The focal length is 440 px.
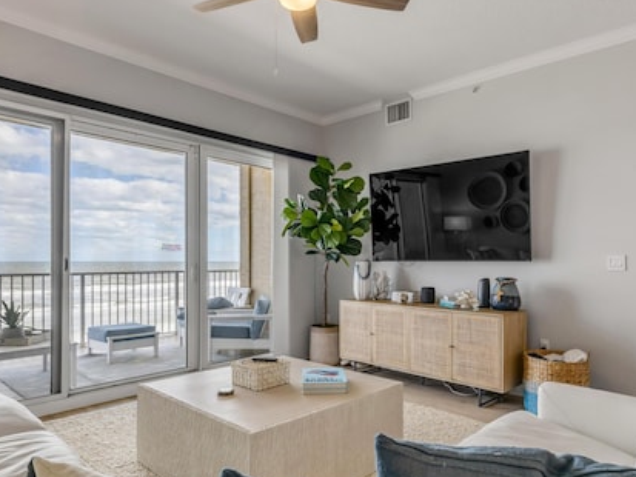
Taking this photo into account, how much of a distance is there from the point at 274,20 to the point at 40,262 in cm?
238

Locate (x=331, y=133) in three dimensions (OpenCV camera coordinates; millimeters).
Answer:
(176, -1185, 5027)

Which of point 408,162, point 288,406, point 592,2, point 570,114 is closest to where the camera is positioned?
point 288,406

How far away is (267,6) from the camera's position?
2.91 metres

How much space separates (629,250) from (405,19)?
2.23m

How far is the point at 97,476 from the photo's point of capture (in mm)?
766

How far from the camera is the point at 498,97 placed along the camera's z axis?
3661 mm

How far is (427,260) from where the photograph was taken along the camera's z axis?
13.1 feet

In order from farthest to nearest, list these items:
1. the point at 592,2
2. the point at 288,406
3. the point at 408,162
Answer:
the point at 408,162 > the point at 592,2 > the point at 288,406

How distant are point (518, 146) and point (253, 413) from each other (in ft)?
9.69

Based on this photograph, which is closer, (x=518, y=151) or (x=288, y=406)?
(x=288, y=406)

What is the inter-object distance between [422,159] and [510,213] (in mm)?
1071

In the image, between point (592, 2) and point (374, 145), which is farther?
point (374, 145)

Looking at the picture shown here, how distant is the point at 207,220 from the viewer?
13.5ft

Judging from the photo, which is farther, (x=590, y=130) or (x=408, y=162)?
(x=408, y=162)

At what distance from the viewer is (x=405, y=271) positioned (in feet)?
14.0

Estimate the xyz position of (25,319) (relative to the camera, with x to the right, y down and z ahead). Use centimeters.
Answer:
(-206, 58, 325)

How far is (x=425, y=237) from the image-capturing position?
397cm

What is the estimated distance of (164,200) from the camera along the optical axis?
3.94 m

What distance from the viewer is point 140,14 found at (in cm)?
307

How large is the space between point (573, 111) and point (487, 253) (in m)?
1.25

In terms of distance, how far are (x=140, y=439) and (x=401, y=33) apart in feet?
10.0

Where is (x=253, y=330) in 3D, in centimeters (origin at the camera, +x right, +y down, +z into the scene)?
(-63, 92, 439)
